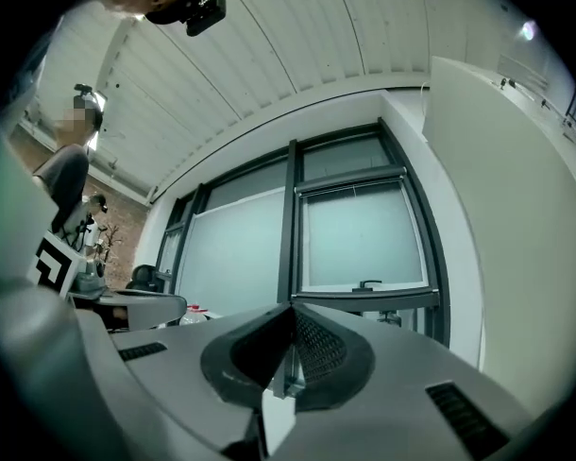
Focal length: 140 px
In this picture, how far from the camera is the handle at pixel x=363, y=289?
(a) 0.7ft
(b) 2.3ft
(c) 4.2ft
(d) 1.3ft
(b)
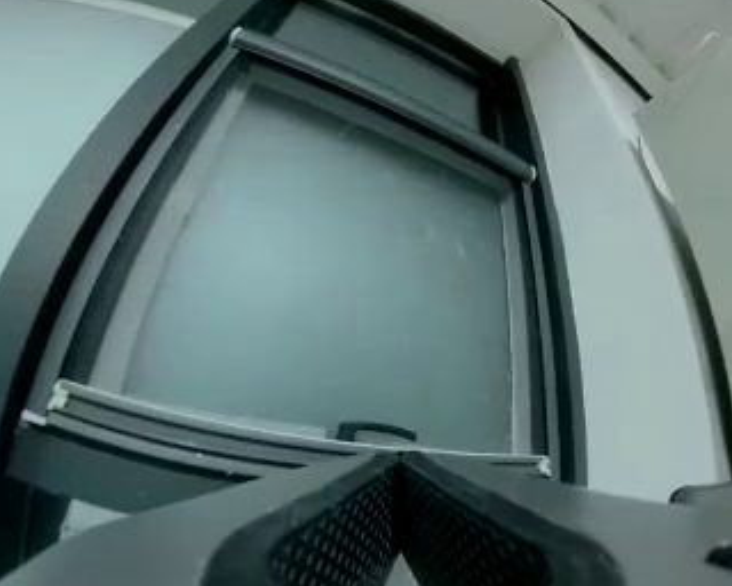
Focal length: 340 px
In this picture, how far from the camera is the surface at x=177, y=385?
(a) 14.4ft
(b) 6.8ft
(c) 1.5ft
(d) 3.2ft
(c)
